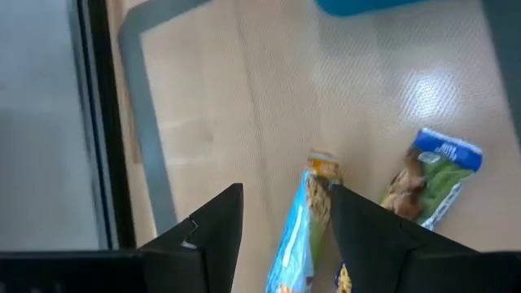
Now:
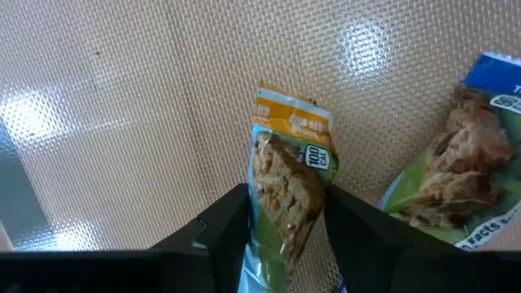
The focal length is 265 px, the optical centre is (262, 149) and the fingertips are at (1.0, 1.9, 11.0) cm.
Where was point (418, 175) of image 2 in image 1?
[383, 195]
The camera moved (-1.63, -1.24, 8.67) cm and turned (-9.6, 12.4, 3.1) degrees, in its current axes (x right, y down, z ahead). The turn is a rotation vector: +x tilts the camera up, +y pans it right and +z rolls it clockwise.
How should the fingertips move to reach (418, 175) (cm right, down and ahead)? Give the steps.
In image 1: (383, 195)
Lens distortion: small
With the camera's turn undone = (383, 195) rotated by (9.6, -12.4, -3.1) degrees = (319, 144)
Disparity in x = 319 - 418 = -99 px
Pixels from centre = 319 - 262 = 57 px
Depth = (focal length × move right - pixels from centre × move ahead) / disparity = (265 × (-1.63) - 57 × 8.67) / (-99) = (-431.95 - 494.19) / (-99) = -926.14 / (-99) = 9.4 cm
Right of the camera = (x - centre x) × depth / focal length = (418 - 262) × 9.4 / 265 = 5.5 cm
Down from the camera = (y - centre y) × depth / focal length = (175 - 149) × 9.4 / 265 = 0.9 cm
From the fingertips = (right, down, depth) - fingertips = (5.5, 0.9, 9.4) - (1.0, 1.9, 11.0) = (4.5, -1.0, -1.6) cm
Between the fingers? maybe
